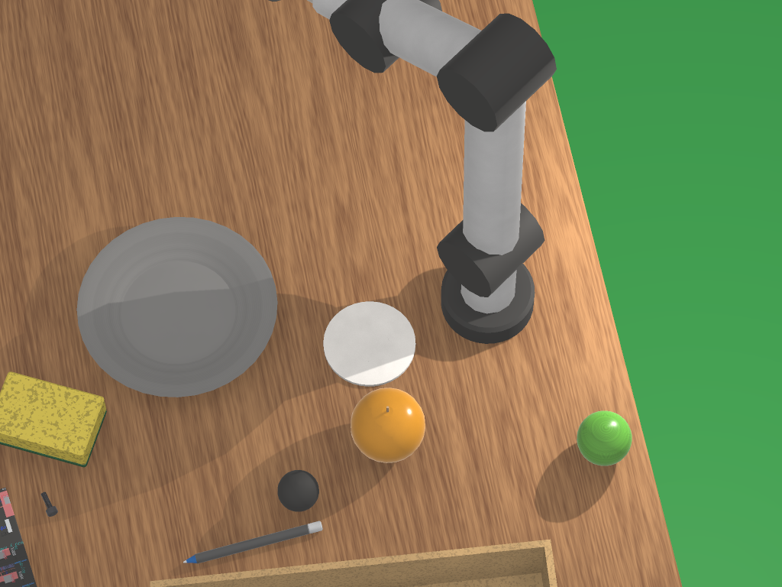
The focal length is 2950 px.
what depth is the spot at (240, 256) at 3.15 m
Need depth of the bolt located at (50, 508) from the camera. 3.02 m
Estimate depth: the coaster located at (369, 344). 3.11 m
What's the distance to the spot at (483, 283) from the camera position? 2.99 m
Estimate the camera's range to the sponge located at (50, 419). 3.04 m
